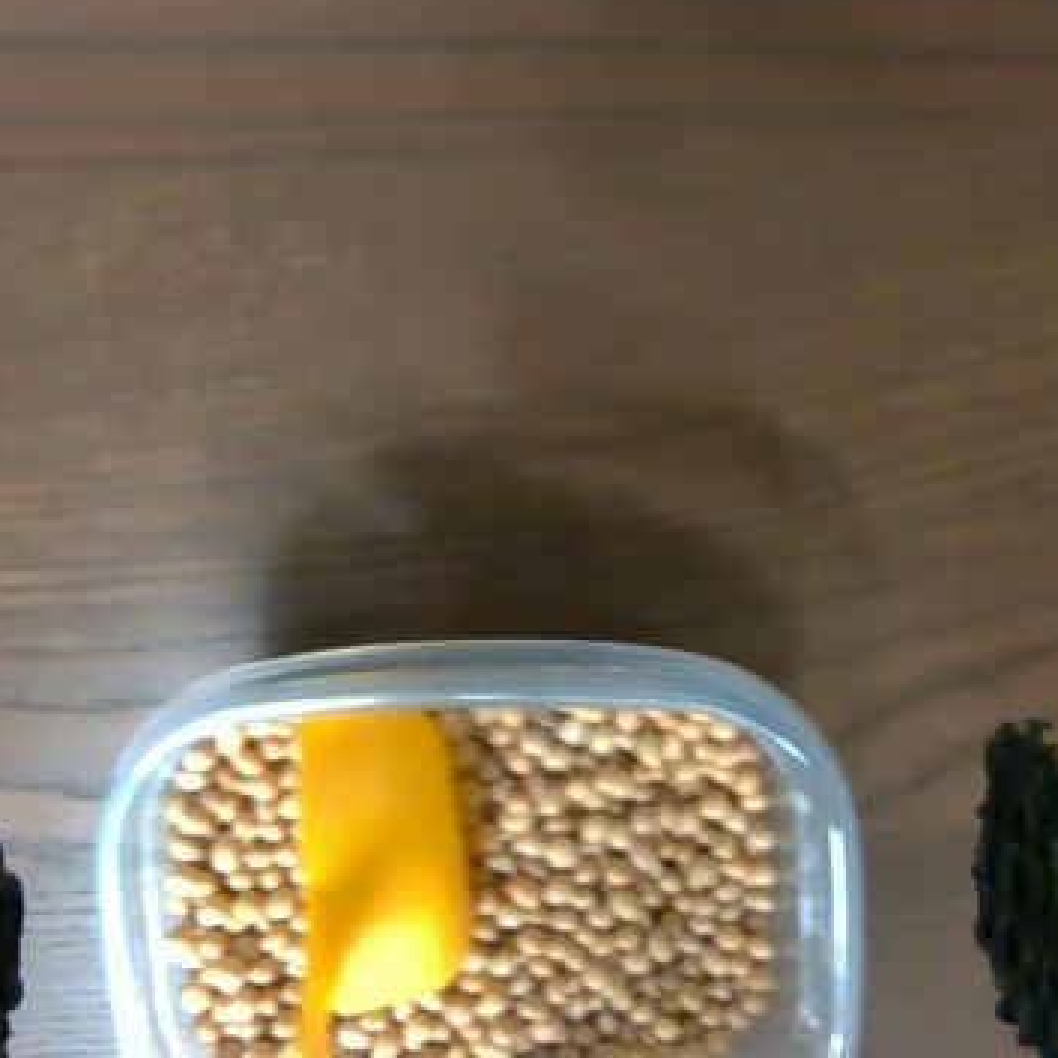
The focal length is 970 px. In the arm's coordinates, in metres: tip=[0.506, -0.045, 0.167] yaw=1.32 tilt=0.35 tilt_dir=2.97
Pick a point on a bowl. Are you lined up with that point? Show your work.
Bowl: at (452, 673)
Going straight down, the gripper lands at: (476, 642)
Error right in the image ≈ -0.006 m
Error up in the image ≈ -0.007 m
Image right, in the arm's axes = (cos(yaw), sin(yaw)) = (cos(1.32), sin(1.32)) = (0.248, 0.969)
Image up, in the arm's axes = (-sin(yaw), cos(yaw)) = (-0.969, 0.248)
Move = error right · image right + error up · image up = -0.006 · (0.248, 0.969) + (-0.007) · (-0.969, 0.248) = (0.005, -0.008) m
Target = tip + move = (0.506, -0.045) + (0.005, -0.008) = (0.511, -0.053) m
Distance to move = √(0.005² + (-0.008)²) = 0.009 m
Lined up (within 0.02 m)? 0.009 < 0.02, so yes
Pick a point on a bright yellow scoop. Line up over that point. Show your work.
Bright yellow scoop: at (381, 829)
Going straight down, the gripper lands at: (476, 642)
Error right in the image ≈ -0.019 m
Error up in the image ≈ -0.037 m
Image right, in the arm's axes = (cos(yaw), sin(yaw)) = (cos(1.32), sin(1.32)) = (0.248, 0.969)
Image up, in the arm's axes = (-sin(yaw), cos(yaw)) = (-0.969, 0.248)
Move = error right · image right + error up · image up = -0.019 · (0.248, 0.969) + (-0.037) · (-0.969, 0.248) = (0.031, -0.028) m
Target = tip + move = (0.506, -0.045) + (0.031, -0.028) = (0.537, -0.073) m
Distance to move = √(0.031² + (-0.028)²) = 0.042 m
Lined up before moving (within 0.02 m)? 0.042 ≥ 0.02, so no
